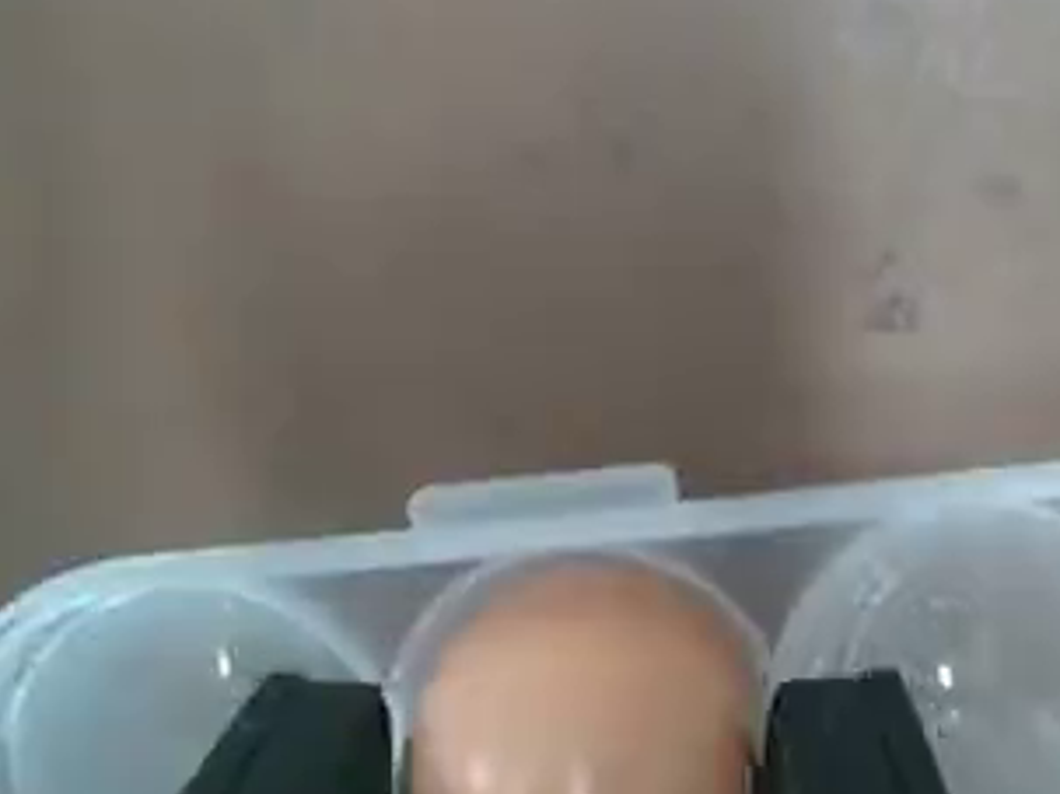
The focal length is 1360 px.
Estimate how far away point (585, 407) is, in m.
0.186
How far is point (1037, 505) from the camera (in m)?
0.157
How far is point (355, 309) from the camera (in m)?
0.185
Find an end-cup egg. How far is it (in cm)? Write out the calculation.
Location: (575, 774)
Opposite edges: (400, 788), (750, 788)
Size in the image = 750 - 400 = 350 px
Real size ≈ 3.4 cm
Distance = focal length * real size / size in the image = 1360 * 3.4 / 350 = 13.2 cm
